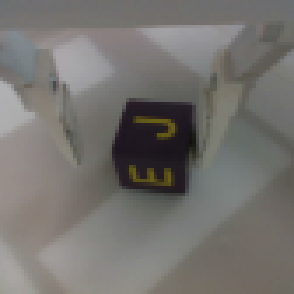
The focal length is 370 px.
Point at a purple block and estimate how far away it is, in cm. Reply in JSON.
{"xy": [152, 145], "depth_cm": 17.9}
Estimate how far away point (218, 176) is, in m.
0.210
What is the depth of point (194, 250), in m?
0.185
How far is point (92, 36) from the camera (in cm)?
28.6
